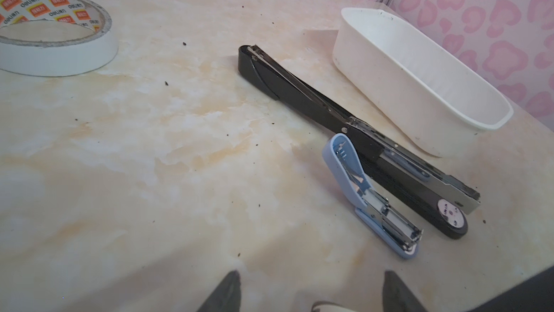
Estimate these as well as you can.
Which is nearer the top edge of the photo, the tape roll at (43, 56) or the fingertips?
The tape roll at (43, 56)
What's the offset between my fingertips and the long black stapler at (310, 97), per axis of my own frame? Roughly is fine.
Right 3 mm, up 20 mm, forward 181 mm
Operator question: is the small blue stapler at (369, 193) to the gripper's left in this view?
No
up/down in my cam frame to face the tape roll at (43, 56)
Up
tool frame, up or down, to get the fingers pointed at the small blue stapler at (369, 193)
Down
